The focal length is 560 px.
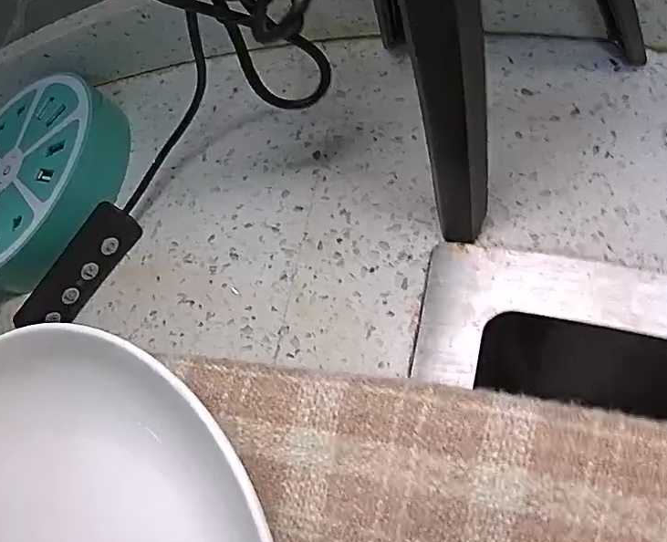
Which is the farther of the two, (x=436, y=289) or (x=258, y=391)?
(x=436, y=289)

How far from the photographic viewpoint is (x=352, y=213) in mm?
200

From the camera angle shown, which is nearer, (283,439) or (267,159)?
(283,439)

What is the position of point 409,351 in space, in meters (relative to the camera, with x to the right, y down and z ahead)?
(0.024, 0.025, 0.174)

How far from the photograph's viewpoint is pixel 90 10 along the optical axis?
0.793 feet

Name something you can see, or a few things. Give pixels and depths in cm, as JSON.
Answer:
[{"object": "checked cloth", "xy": [637, 541], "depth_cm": 10.4}]

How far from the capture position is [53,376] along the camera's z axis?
0.526 ft

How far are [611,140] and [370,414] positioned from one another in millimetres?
128

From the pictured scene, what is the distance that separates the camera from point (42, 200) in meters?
0.23

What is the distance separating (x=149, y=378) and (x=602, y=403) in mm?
125

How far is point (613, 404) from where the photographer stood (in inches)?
5.67

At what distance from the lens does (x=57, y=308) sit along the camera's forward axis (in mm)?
223

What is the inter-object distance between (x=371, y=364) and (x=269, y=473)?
0.05 m

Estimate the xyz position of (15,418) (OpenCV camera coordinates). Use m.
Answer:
(-0.110, 0.046, 0.167)

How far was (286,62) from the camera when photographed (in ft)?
0.79

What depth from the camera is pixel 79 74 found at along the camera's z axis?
27.6cm

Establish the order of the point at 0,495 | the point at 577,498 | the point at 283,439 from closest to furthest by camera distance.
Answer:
the point at 577,498 < the point at 283,439 < the point at 0,495
